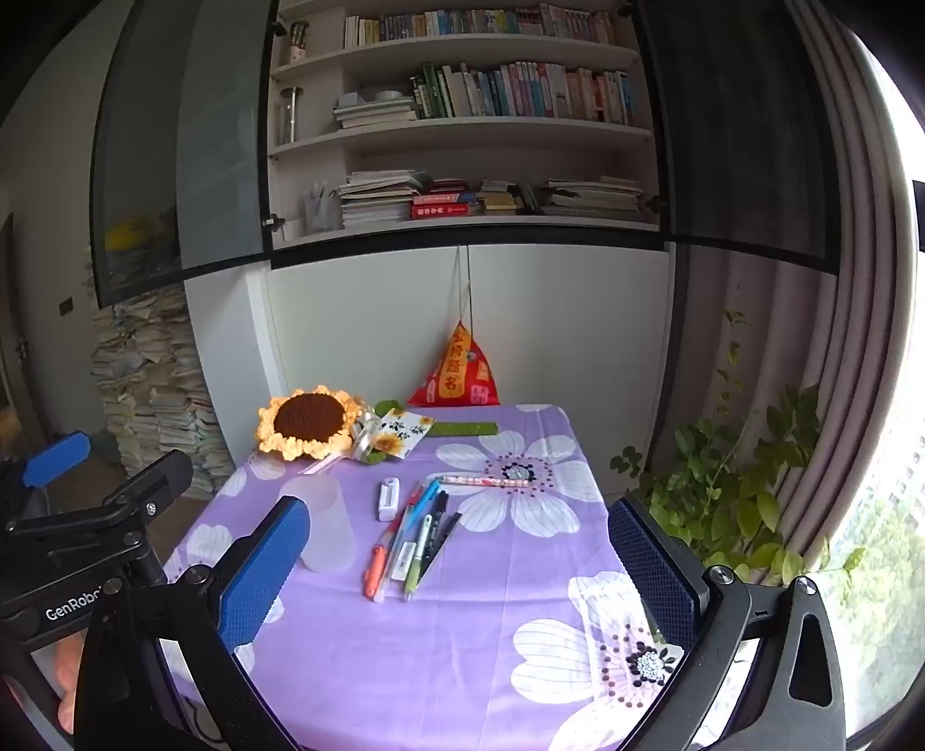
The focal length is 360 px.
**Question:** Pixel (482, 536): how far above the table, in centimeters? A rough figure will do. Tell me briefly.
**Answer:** It's 0 centimeters up.

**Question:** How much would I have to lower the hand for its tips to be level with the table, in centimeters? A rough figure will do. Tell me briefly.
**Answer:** The drop is 24 centimeters.

